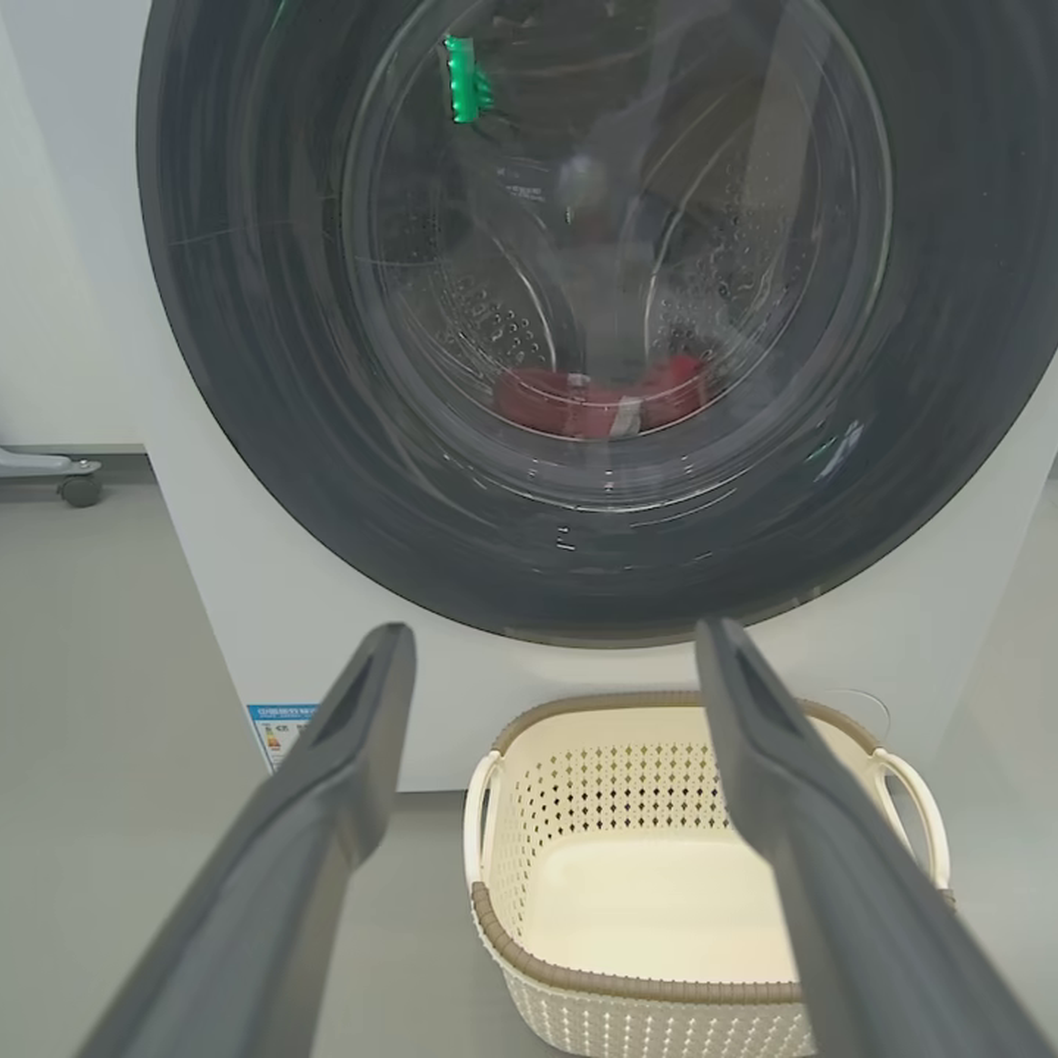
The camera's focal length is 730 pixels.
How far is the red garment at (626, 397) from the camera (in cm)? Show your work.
Real span ~ 14.4 cm
Endpoints: (494, 409), (705, 390)
Span in pixels = sqrt((705 - 494)**2 + (409 - 390)**2) = 212 px
Depth = focal length * real span / span in pixels = 730 * 14.4 / 212 = 49.6 cm
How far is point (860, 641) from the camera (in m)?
0.51
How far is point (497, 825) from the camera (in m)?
0.46
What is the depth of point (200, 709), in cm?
69.8
